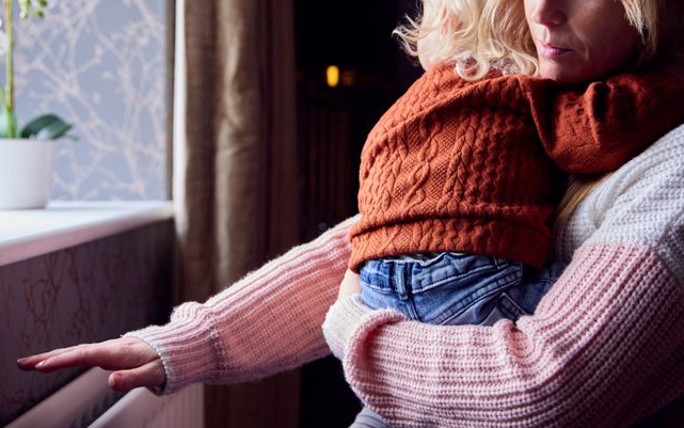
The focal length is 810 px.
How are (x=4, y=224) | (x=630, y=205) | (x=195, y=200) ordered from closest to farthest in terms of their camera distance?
(x=630, y=205) < (x=4, y=224) < (x=195, y=200)

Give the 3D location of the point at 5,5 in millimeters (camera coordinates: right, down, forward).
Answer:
(-611, -378, 1435)

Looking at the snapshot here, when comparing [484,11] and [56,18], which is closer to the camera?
[484,11]

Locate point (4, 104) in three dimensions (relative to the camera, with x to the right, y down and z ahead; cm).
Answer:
(-61, -20, 144)

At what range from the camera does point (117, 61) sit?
180 cm

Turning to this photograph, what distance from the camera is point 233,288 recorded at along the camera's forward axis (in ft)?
3.49

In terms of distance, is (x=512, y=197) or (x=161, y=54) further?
(x=161, y=54)

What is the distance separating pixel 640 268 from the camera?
734 millimetres

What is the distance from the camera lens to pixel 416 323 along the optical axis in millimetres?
827

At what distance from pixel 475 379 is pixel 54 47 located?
53.3 inches

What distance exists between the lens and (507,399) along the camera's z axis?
2.45ft

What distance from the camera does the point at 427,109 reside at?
0.93 metres

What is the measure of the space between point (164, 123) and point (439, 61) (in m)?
0.94

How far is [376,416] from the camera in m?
0.99

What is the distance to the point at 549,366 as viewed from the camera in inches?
28.9

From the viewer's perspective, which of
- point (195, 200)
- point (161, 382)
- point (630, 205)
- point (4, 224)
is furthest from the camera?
point (195, 200)

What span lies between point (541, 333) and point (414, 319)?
0.17 meters

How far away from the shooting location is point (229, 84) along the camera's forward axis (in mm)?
1710

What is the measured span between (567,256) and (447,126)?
0.19m

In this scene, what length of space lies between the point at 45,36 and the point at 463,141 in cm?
121

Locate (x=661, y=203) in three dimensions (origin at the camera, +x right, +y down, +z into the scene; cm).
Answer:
(30, -1, 78)

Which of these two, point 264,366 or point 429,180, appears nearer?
point 429,180

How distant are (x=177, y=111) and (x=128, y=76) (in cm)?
19
